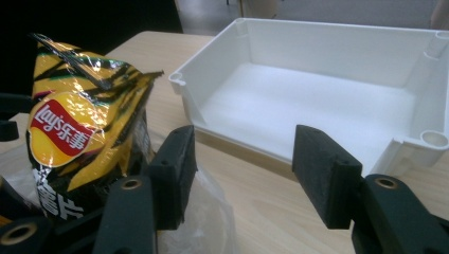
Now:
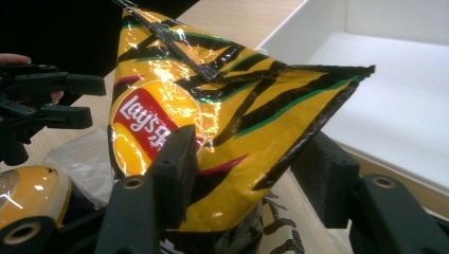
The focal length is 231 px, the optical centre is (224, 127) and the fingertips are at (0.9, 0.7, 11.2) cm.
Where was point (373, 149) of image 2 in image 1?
[252, 142]
